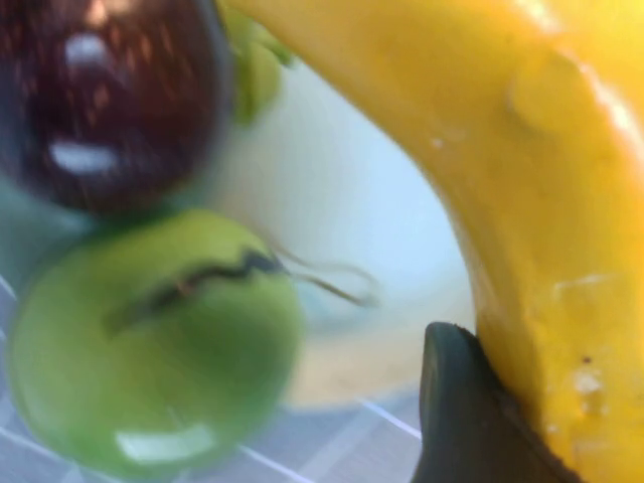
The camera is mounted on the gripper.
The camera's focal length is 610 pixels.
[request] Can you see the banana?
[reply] Yes.
